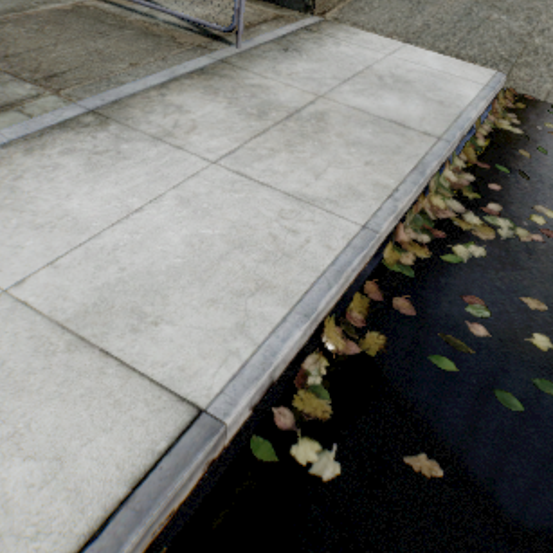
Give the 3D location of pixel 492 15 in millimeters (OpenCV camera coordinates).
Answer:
(3376, -4061, 8133)

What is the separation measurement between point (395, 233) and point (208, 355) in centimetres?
181

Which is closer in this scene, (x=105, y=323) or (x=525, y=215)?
(x=105, y=323)

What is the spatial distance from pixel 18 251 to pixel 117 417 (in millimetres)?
1358

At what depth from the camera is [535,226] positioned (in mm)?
4762

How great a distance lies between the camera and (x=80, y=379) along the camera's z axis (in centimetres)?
300

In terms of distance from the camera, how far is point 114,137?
474cm

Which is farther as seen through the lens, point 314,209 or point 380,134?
point 380,134

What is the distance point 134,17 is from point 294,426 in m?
5.99

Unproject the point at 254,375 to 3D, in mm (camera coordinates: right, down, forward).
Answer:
(-94, 470, 3103)

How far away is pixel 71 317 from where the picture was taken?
10.8 ft

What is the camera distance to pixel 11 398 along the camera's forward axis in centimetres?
290

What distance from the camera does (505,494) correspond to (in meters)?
2.96

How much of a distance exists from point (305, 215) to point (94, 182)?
1529 mm

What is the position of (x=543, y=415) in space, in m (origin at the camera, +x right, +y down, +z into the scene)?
(1.51, 0.76, 3.32)

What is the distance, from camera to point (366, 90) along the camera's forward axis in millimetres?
6105

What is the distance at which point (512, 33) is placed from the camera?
7786 mm

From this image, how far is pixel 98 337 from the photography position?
10.5 ft

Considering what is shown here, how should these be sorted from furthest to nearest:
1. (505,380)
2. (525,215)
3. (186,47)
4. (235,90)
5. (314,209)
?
1. (186,47)
2. (235,90)
3. (525,215)
4. (314,209)
5. (505,380)

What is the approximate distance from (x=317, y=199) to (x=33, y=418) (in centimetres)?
239

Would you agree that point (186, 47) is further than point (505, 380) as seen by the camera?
Yes

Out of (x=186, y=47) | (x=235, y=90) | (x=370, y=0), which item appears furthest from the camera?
(x=370, y=0)

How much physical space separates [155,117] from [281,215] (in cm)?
174
